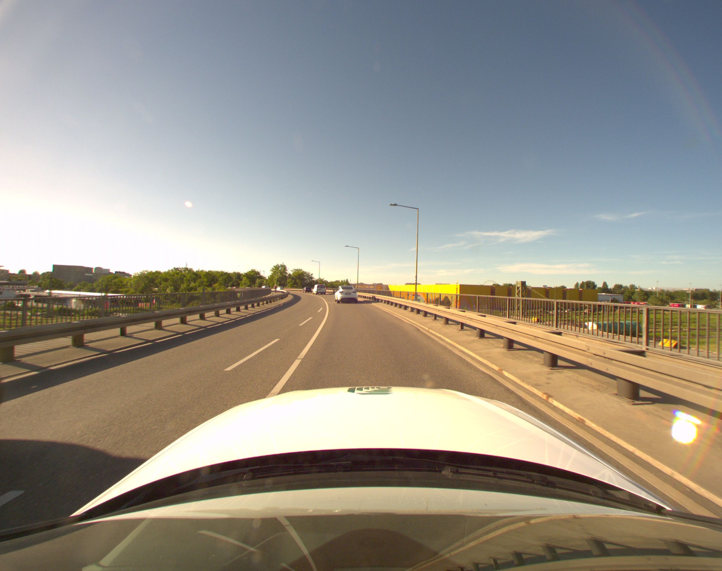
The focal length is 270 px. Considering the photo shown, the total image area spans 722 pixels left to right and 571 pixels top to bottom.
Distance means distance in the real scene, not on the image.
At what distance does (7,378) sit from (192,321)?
9.18m

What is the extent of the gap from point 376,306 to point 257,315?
28.1 feet

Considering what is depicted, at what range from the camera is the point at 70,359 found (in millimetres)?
3346

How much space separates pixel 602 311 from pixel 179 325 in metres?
13.4

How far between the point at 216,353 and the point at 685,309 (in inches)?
371

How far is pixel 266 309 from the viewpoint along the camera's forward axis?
18895mm

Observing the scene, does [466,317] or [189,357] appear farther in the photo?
[466,317]

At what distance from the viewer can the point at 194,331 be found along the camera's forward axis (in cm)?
965

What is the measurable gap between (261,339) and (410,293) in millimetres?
18113

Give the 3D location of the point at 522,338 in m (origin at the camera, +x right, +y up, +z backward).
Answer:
(2.85, -0.97, -4.92)

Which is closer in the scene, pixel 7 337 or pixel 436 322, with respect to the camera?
pixel 7 337

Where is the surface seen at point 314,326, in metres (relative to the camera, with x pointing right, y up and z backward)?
(-1.98, -1.60, -10.41)

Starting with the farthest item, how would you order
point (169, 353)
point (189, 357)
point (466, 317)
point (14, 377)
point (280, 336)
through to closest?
point (280, 336) → point (466, 317) → point (169, 353) → point (189, 357) → point (14, 377)

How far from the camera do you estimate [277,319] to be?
43.0 ft

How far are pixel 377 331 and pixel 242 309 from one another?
11338 millimetres

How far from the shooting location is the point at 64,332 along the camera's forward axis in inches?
134

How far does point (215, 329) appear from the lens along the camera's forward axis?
9988 millimetres

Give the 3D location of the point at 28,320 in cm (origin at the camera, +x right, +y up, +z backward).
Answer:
(-385, -41, -309)

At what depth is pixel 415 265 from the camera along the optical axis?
2418 centimetres

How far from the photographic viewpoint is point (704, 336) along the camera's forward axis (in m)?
4.55

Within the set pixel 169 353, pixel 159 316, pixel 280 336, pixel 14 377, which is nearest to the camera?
pixel 14 377

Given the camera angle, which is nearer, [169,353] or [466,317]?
[169,353]

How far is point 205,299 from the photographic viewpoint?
1760 cm
